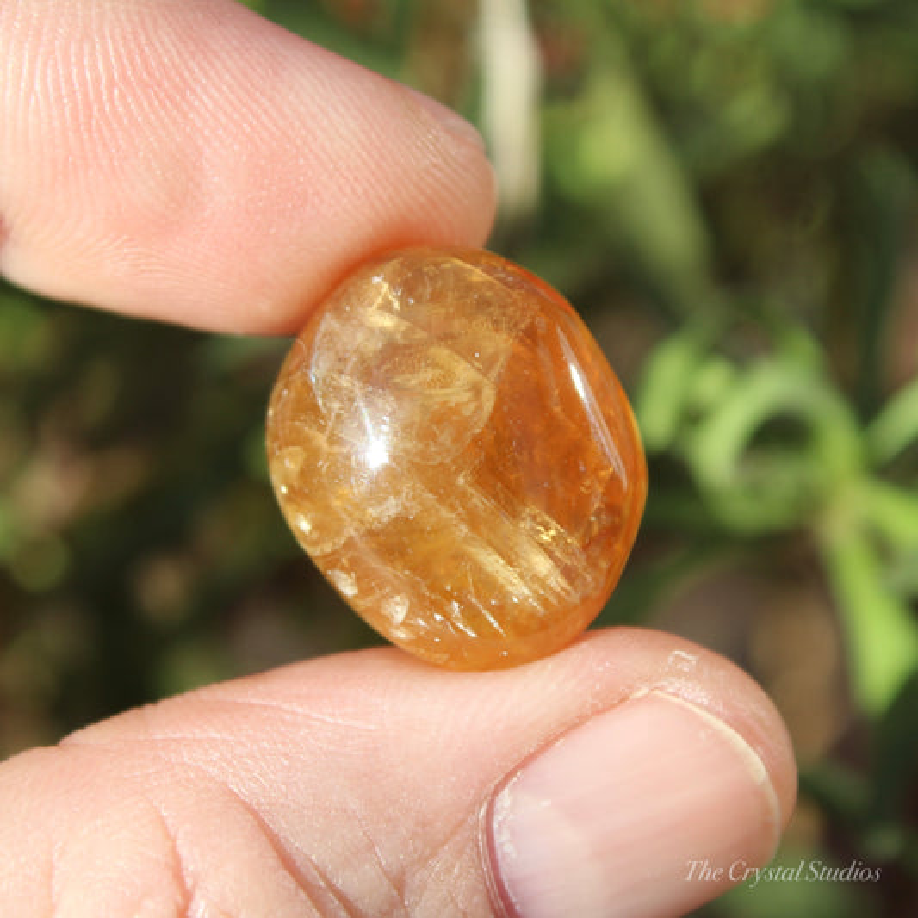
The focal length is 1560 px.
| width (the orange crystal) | 2cm |
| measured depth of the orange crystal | 8cm |
